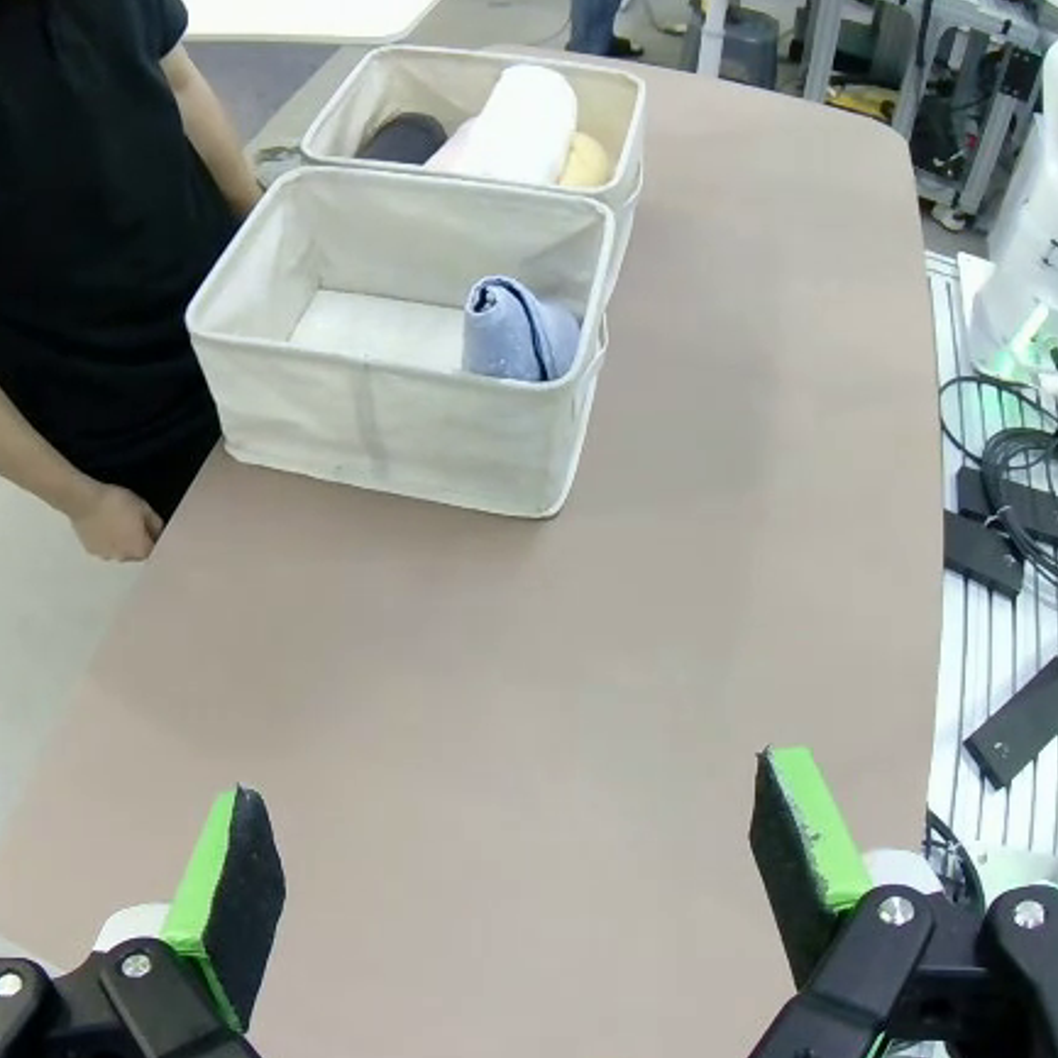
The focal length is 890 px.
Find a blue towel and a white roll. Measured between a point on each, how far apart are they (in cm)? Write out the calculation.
Blue towel: pixel (516, 328), depth ≈ 54.7 cm
White roll: pixel (511, 125), depth ≈ 72.7 cm
Gap in the image plane ≈ 23.5 cm
Depth gap = 72.7 - 54.7 = 18.0 cm
Straight-line distance = √(gap in the image plane² + depth gap²) = √(23.5² + 18.0²) = 29.6 cm
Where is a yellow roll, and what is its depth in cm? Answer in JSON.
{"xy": [587, 162], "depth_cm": 82.3}
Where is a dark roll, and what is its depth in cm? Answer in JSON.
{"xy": [404, 138], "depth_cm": 82.9}
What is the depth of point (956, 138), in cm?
208.5
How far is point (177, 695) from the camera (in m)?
0.60
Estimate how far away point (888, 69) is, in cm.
221.6
